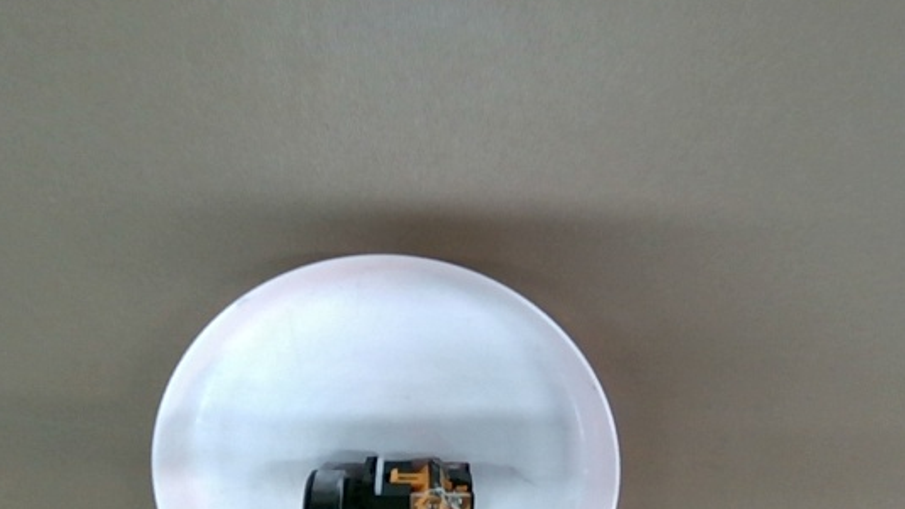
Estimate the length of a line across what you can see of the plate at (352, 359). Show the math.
True span ≈ 18.3 cm
Edge pixels: (153, 465), (618, 465)
Span in the image = 618 - 153 = 465 px
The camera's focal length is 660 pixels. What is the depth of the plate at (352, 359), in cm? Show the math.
Depth = focal length · true span / span in the image = 660 · 18.3 / 465 = 26.0 cm
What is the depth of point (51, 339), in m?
0.26
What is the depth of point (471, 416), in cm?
27.2
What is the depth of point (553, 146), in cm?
24.6
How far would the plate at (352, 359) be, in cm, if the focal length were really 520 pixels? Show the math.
Depth = focal length · true span / span in the image = 520 · 18.3 / 465 = 20.5 cm
